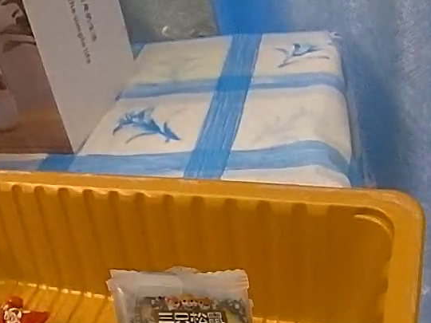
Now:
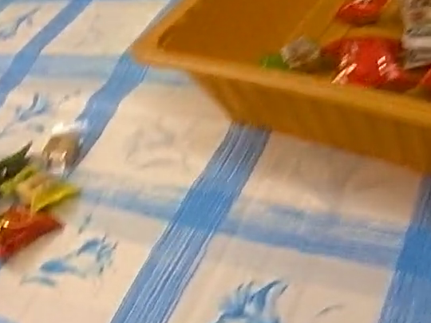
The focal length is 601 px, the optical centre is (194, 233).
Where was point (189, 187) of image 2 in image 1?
out of view
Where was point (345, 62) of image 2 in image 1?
out of view
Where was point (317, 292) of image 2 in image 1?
out of view
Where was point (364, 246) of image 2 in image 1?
out of view
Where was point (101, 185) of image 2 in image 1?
out of view
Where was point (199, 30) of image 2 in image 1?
out of view
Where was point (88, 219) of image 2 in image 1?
out of view
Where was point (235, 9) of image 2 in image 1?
out of view
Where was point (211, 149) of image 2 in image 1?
out of view
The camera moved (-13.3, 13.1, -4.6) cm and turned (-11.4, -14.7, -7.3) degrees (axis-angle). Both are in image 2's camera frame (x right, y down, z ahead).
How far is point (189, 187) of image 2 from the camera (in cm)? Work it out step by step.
Same point in image 1: out of view, so can't triangulate
Depth by eye ≈ 34.1 cm
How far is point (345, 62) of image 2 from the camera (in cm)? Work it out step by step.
Same point in image 1: out of view, so can't triangulate
Depth by eye ≈ 31.4 cm
